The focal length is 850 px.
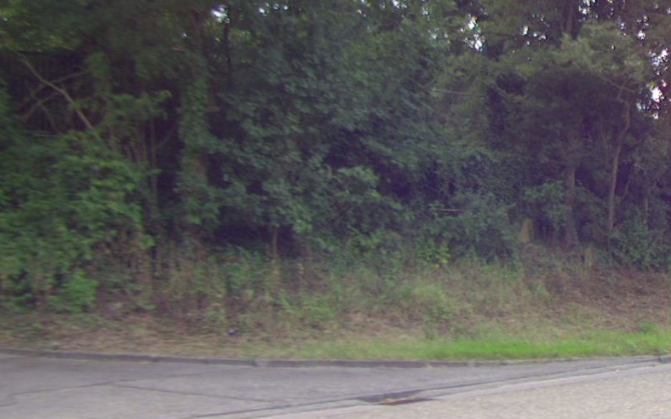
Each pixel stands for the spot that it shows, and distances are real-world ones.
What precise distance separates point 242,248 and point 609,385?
5.92 metres

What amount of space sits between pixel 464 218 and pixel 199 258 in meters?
4.32

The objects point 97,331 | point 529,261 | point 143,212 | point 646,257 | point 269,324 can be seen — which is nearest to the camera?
point 97,331

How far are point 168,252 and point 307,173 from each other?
2198mm

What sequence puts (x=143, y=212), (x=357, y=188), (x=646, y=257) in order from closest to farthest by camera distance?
(x=143, y=212) < (x=357, y=188) < (x=646, y=257)

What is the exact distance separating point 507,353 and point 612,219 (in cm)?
865

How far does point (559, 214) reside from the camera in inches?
635

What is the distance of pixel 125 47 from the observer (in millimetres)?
11152

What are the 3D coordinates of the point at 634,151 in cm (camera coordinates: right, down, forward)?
(639, -124, 1740)

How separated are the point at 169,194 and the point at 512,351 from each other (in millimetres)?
5826

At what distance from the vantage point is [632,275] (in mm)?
15744

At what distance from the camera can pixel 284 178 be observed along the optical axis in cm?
1292

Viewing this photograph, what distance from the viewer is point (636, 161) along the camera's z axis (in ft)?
54.3

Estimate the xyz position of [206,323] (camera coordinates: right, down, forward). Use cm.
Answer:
(-156, 136, 1095)

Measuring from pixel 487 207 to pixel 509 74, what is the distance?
306 centimetres

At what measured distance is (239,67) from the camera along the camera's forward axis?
1342cm

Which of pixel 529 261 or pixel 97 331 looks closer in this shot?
pixel 97 331

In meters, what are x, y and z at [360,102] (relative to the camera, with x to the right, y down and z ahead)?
(0.43, -1.59, 13.37)

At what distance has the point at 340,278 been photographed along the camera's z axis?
12.9 m

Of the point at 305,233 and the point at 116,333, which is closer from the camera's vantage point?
the point at 116,333

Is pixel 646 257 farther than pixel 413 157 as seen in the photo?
Yes

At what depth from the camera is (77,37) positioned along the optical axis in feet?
37.9

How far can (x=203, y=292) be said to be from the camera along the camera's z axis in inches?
445
